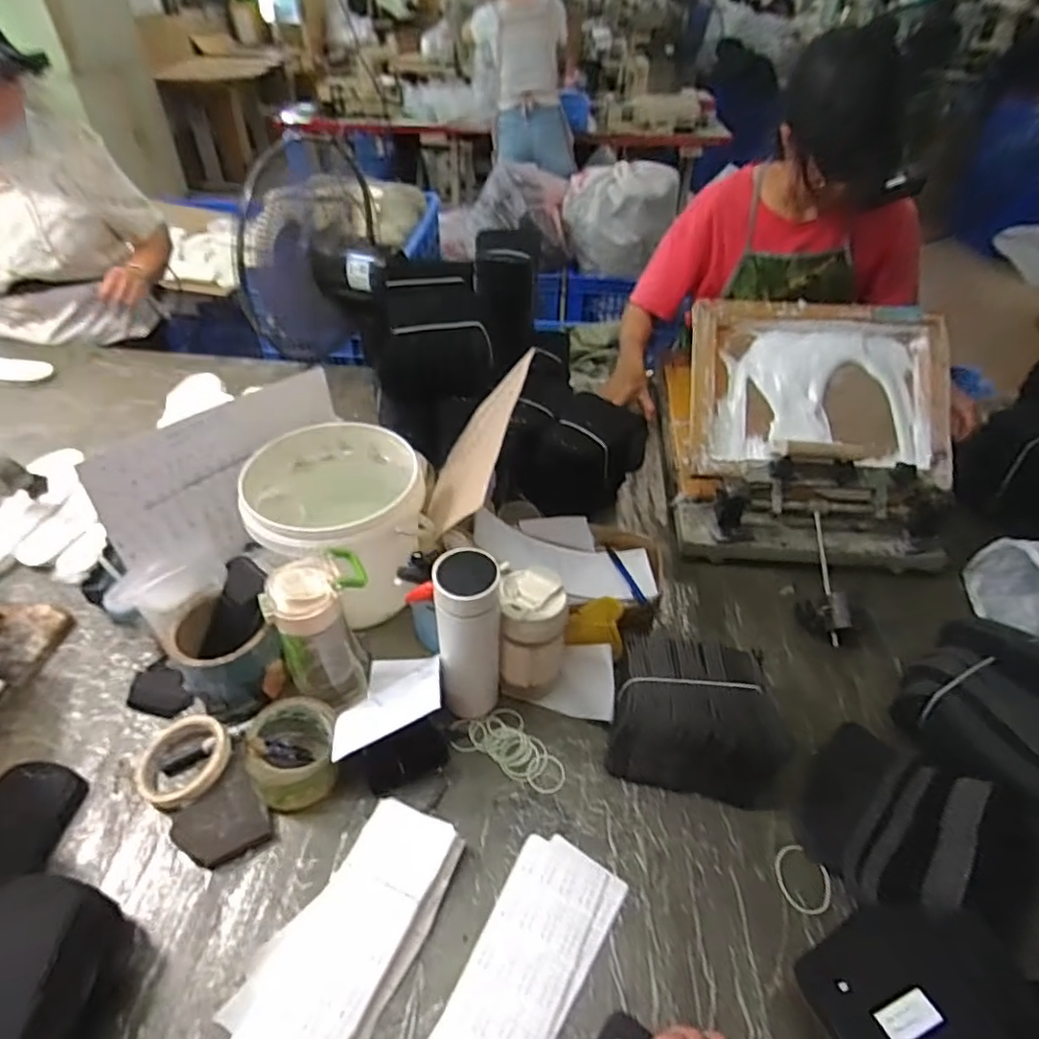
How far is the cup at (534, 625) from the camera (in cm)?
71.2
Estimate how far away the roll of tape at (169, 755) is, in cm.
66.3
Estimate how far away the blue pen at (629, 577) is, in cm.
80.5
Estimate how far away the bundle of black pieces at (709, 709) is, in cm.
67.6
